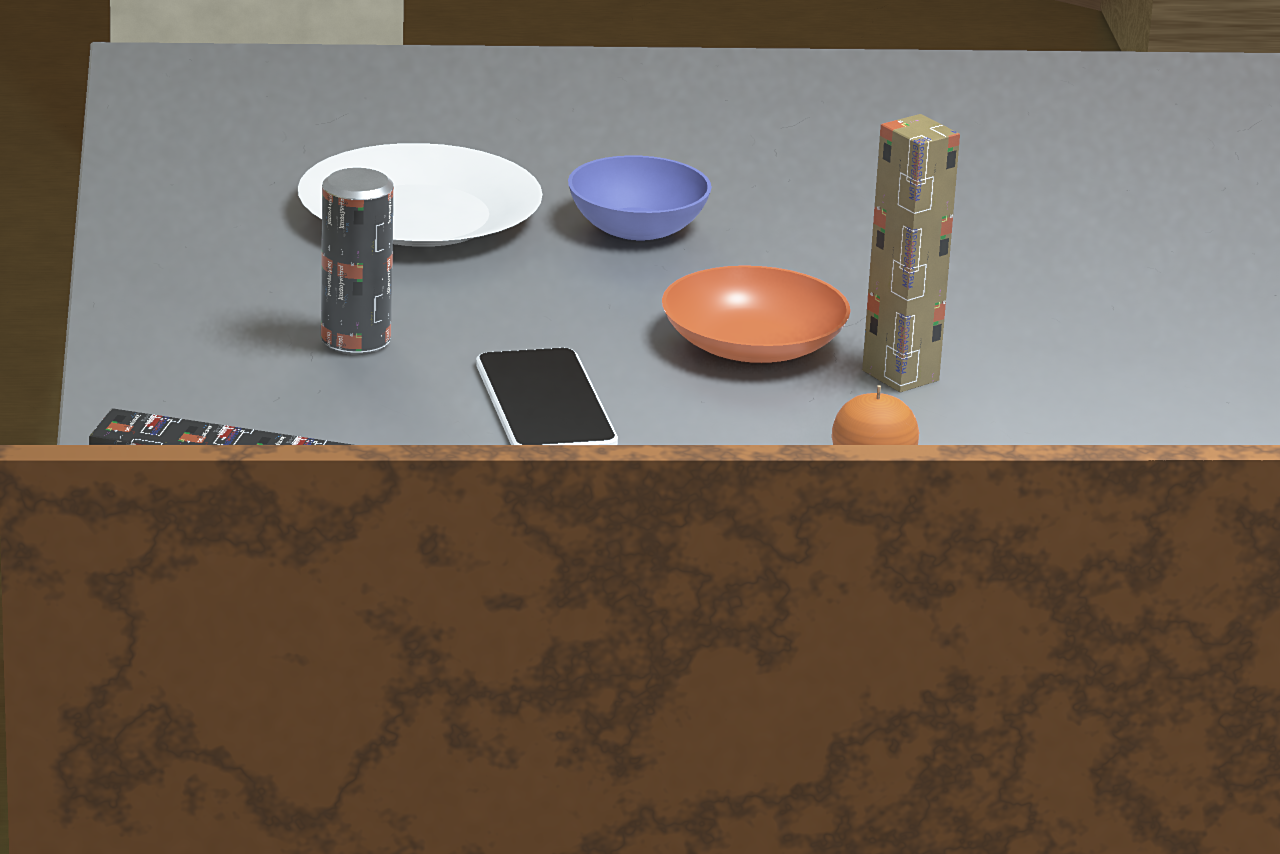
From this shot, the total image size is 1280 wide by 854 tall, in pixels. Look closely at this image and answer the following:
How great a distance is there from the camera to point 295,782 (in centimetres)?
255.6

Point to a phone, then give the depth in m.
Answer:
(545, 398), 3.086 m

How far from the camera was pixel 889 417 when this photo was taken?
298.4cm

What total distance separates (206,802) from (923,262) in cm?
80.1

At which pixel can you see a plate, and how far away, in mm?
[437, 190], 3429 mm

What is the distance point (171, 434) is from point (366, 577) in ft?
1.591

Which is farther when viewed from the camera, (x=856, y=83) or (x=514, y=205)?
(x=856, y=83)

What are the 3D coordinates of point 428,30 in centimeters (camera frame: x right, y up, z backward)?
(-29.8, 55.8, -590.2)

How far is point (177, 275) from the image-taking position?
326.9 cm

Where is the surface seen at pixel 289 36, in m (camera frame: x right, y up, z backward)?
(-0.442, 0.493, -5.292)

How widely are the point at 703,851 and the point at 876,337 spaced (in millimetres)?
650

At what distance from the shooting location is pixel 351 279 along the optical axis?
3.124 m

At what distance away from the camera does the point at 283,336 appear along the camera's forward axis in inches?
125.19

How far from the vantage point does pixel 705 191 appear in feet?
11.080

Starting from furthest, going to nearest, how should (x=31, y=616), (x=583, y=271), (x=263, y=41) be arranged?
(x=263, y=41) → (x=583, y=271) → (x=31, y=616)

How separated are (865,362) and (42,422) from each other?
1.814m

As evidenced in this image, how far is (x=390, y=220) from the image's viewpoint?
10.241 feet

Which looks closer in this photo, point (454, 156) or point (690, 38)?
point (454, 156)

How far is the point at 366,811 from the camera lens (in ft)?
8.430
